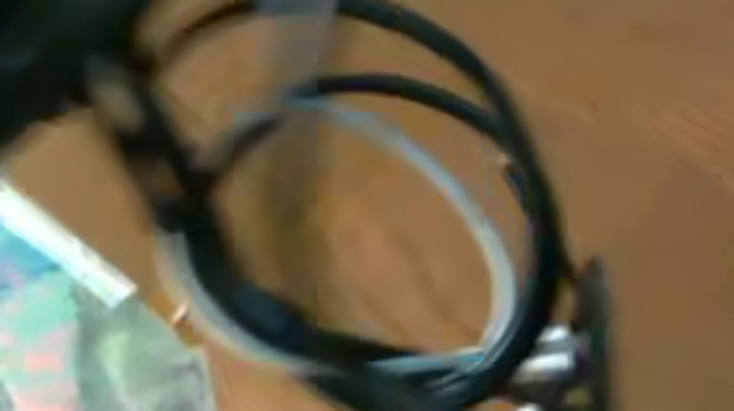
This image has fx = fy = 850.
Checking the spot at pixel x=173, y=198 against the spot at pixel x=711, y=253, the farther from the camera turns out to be the spot at pixel x=711, y=253.
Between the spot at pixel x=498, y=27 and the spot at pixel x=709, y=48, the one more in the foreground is the spot at pixel x=709, y=48.
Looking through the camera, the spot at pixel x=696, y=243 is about 586 mm away.
